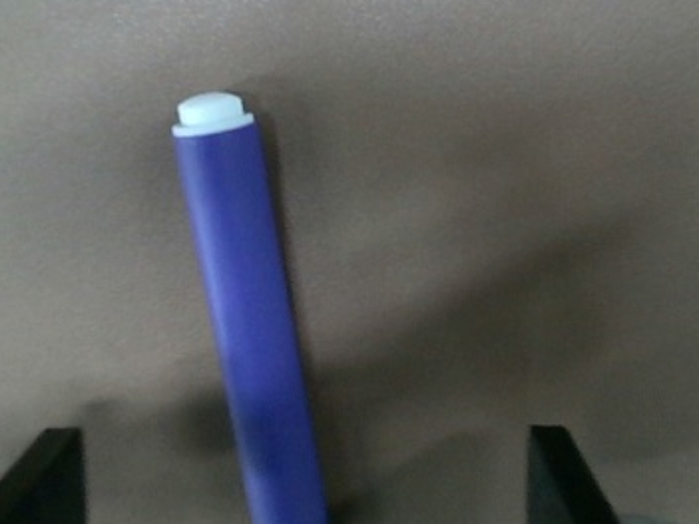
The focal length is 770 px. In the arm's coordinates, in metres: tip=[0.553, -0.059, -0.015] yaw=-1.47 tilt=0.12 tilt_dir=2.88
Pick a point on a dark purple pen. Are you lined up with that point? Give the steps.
Dark purple pen: pixel (245, 341)
Where the gripper would land: (306, 446)
Error right in the picture: about -0.009 m
Error up in the picture: about 0.032 m
Picture right, in the arm's axes = (cos(yaw), sin(yaw)) = (cos(-1.47), sin(-1.47)) = (0.101, -0.995)
Picture up, in the arm's axes = (-sin(yaw), cos(yaw)) = (0.995, 0.101)
Move = error right * picture right + error up * picture up = -0.009 * (0.101, -0.995) + 0.032 * (0.995, 0.101) = (0.031, 0.012) m
Goal = tip + move = (0.553, -0.059) + (0.031, 0.012) = (0.584, -0.047) m
Length of the move = sqrt(0.031^2 + 0.012^2) = 0.033 m
Lined up (within 0.02 m)? 0.033 >= 0.02, so no
